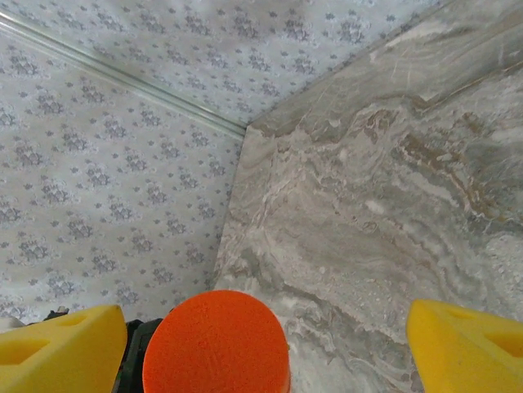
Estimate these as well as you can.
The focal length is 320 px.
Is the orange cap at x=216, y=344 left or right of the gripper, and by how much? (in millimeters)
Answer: Left 17 mm
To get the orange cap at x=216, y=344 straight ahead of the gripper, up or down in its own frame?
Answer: Down
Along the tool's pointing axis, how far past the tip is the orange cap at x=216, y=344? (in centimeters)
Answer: 0.8 cm
